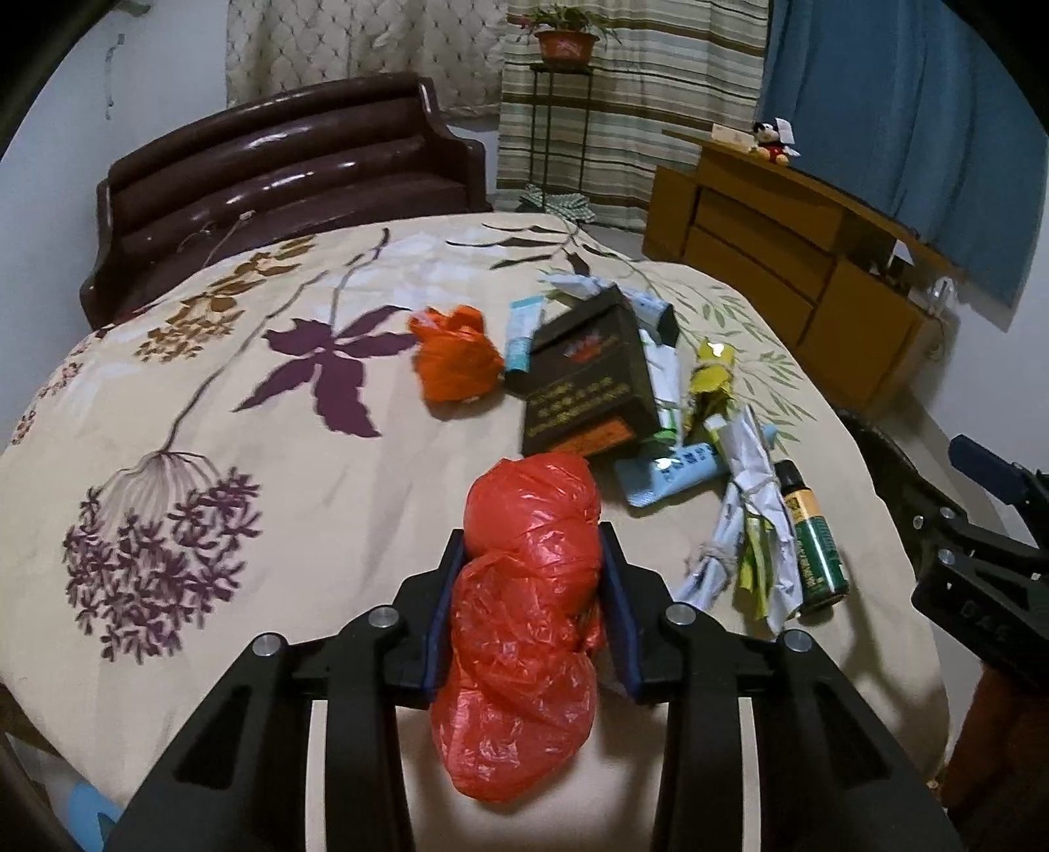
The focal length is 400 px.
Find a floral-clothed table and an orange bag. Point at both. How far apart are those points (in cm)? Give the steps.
Floral-clothed table: pixel (263, 459), depth ≈ 16.5 cm
Orange bag: pixel (453, 354), depth ≈ 17.6 cm
Gap in the image plane ≈ 10.7 cm
Depth gap = 17.6 - 16.5 = 1.1 cm
Straight-line distance = √(gap in the image plane² + depth gap²) = √(10.7² + 1.1²) = 10.8 cm
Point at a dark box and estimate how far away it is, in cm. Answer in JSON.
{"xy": [591, 387], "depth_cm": 15.5}
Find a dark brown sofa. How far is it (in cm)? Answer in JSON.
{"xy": [289, 177], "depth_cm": 134.8}
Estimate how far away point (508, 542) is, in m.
0.097
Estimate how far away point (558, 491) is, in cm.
10.9
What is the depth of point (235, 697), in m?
0.046
